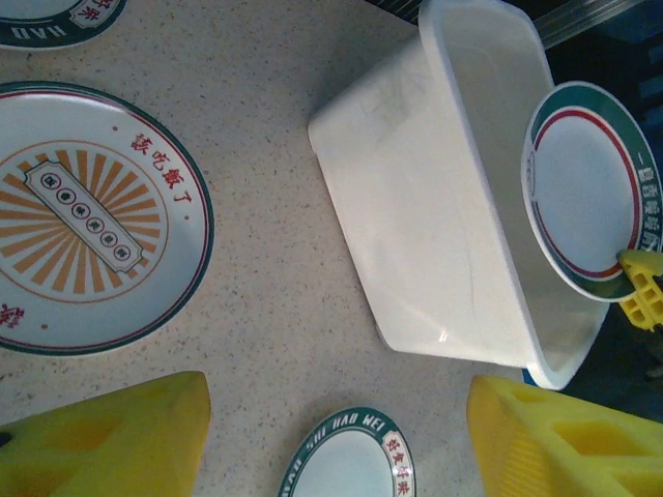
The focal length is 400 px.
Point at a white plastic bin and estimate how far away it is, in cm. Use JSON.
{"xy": [418, 147], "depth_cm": 32.3}
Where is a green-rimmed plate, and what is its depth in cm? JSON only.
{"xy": [591, 175], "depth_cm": 35.5}
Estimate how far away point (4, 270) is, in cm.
23.9
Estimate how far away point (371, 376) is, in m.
0.43
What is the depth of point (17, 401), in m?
0.24
